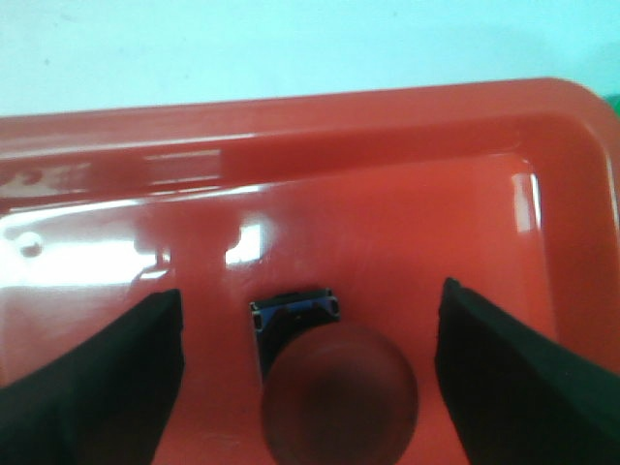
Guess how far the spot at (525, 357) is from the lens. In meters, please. 0.079 meters
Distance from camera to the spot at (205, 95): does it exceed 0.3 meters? nope
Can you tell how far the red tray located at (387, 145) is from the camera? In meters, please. 0.183 meters
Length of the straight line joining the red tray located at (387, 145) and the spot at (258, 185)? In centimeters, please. 5.3 centimeters
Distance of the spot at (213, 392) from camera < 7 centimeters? nope
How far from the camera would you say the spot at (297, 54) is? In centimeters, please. 19.6 centimeters
